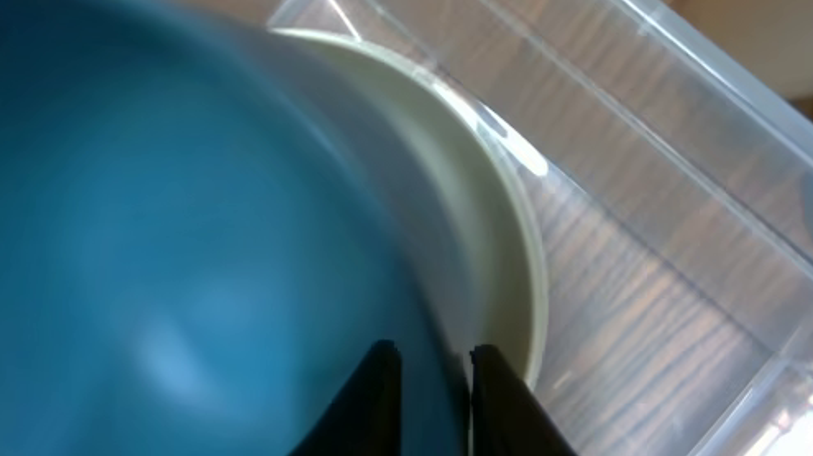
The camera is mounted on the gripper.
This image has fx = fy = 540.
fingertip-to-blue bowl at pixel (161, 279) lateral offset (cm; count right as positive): -5.9
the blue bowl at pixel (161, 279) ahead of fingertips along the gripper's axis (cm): 2.2
